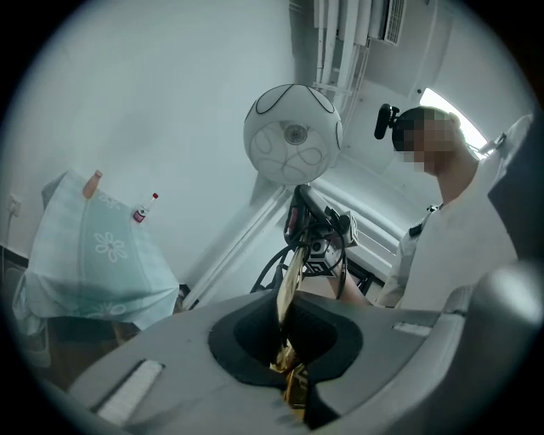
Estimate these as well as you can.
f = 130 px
Prompt: Find the depth of the point at (x=160, y=262). Round it.
Response: 2 feet

Prompt: Estimate depth: the point at (x=376, y=256). Round it.
Response: 5 feet

Prompt: From this vantage point, how far off is the point at (x=214, y=219)? Round it.
Response: 5 feet

Prompt: The point at (x=359, y=255) is how far from the camera? Round it.
Response: 5 feet

Prompt: In this image, which is closer: the point at (x=376, y=161) or the point at (x=219, y=262)?
Response: the point at (x=219, y=262)

Prompt: What's the spatial distance between the point at (x=376, y=161) and the point at (x=214, y=219)? Round it.
Response: 8 feet

Prompt: Roughly how far is the point at (x=359, y=255) from the point at (x=237, y=259) in the actual scene? Round it.
Response: 5 feet

Prompt: Depth of the point at (x=237, y=259) from the viewer? Round it.
Response: 5 feet

